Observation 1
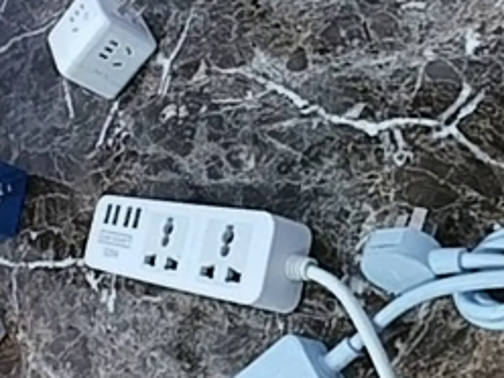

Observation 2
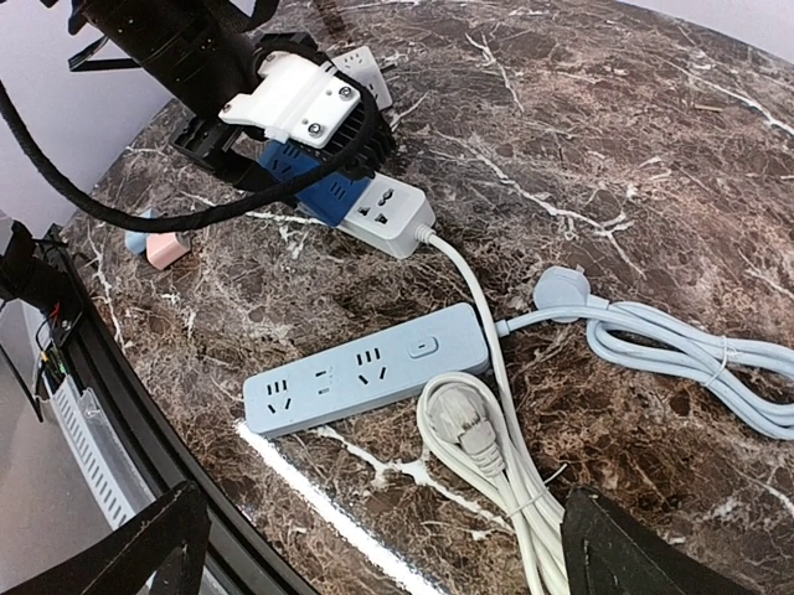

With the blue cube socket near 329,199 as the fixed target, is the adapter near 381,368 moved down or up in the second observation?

Up

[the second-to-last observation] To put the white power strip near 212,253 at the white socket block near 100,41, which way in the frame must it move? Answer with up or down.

Up

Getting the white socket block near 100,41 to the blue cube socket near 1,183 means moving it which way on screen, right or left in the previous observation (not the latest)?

Left

